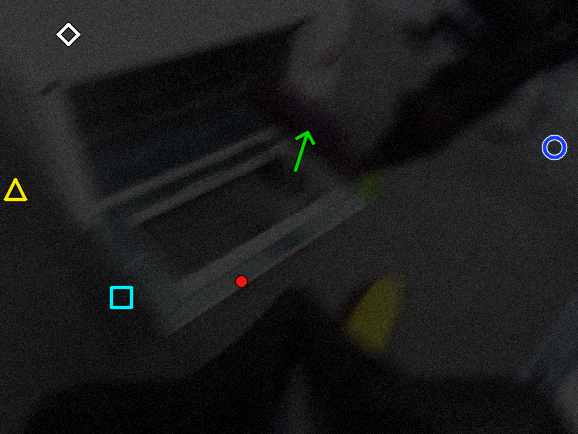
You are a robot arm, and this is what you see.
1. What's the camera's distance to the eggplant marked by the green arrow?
Estimated at 0.367 meters.
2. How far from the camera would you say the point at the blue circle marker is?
About 0.718 meters from the camera.
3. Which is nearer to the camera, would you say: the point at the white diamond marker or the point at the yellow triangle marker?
The point at the white diamond marker is nearer.
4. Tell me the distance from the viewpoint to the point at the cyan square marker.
That's 0.423 meters.
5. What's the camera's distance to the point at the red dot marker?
The point at the red dot marker sits about 0.399 meters away.
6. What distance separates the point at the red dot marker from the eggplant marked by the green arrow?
Roughly 0.155 meters.
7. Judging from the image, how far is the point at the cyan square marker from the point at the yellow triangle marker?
0.207 meters
